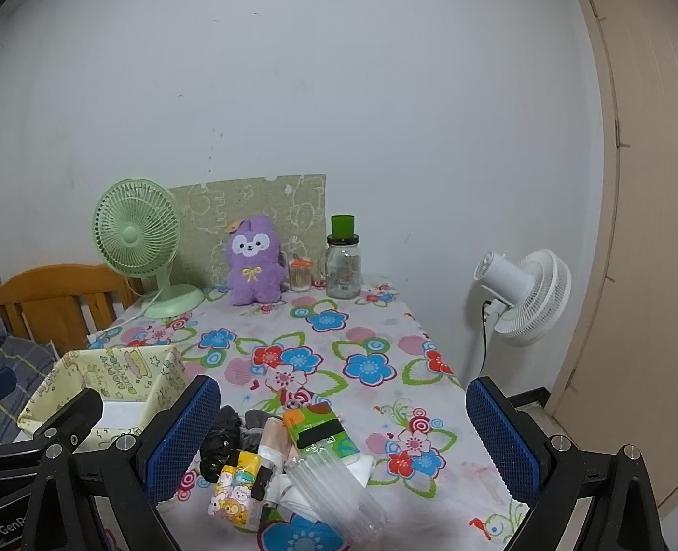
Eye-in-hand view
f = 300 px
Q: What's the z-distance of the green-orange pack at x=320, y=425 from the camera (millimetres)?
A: 271 mm
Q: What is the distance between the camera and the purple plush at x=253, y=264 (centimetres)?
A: 66.6 cm
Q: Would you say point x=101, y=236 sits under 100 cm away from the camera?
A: Yes
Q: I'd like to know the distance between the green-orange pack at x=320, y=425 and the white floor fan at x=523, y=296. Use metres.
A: 0.673 m
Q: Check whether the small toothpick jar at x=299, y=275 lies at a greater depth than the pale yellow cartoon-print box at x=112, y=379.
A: Yes
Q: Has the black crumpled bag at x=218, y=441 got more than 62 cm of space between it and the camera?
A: No
